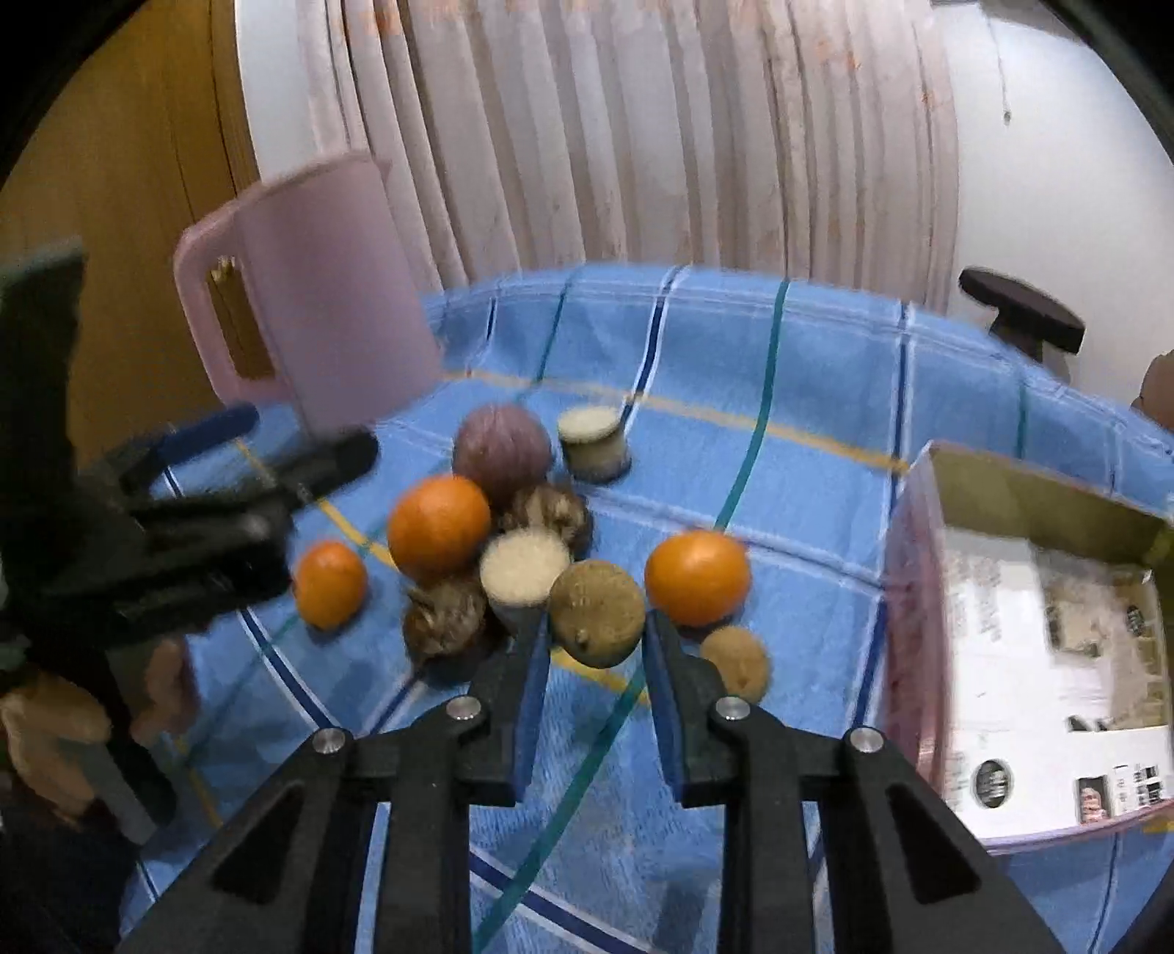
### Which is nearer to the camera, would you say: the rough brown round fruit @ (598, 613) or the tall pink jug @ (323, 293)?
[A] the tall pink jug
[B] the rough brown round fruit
[B] the rough brown round fruit

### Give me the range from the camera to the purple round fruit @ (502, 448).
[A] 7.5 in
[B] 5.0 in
[A] 7.5 in

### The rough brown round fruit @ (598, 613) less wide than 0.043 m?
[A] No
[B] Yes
[B] Yes

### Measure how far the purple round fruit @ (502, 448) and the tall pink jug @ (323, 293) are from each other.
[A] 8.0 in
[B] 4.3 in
[A] 8.0 in

